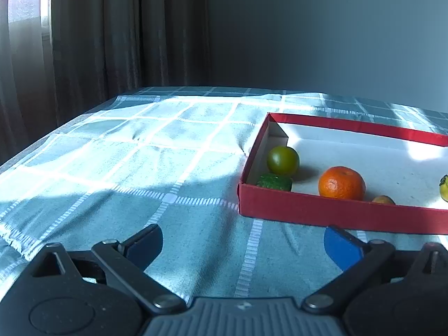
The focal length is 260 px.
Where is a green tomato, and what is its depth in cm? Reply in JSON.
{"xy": [282, 160], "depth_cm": 25.9}
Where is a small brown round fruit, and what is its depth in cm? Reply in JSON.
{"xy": [383, 200], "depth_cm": 20.3}
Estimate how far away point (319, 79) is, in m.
1.121
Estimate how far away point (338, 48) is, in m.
1.020
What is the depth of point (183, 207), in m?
0.232
